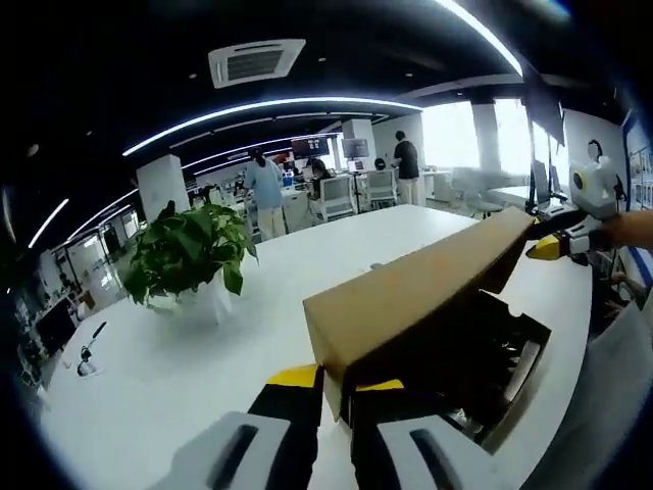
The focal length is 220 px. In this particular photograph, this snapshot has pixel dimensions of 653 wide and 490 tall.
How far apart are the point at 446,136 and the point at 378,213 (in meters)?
4.35

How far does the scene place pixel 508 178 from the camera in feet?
8.95

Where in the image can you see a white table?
(154, 378)

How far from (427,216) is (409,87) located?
4357 mm

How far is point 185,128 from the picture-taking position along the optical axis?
2870 mm

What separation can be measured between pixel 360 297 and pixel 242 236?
17.71 inches

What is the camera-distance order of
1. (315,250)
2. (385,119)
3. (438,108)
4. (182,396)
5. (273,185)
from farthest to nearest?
(385,119) → (438,108) → (273,185) → (315,250) → (182,396)

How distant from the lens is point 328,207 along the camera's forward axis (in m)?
2.67

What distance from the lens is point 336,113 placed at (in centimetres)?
452.4

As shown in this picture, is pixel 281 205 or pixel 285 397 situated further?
pixel 281 205

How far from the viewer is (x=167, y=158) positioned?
11.380 feet

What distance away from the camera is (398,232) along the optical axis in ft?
2.79

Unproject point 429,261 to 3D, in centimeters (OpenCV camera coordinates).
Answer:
(6.0, -0.3, 13.1)

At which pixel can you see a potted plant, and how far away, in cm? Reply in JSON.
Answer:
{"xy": [193, 255], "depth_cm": 32.8}

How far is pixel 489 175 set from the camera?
3.06m

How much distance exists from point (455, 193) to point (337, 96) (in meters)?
3.13

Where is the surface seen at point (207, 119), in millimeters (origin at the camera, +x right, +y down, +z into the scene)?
(-2594, -2933, 2991)

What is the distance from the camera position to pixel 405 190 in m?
3.38

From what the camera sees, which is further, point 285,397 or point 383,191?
point 383,191
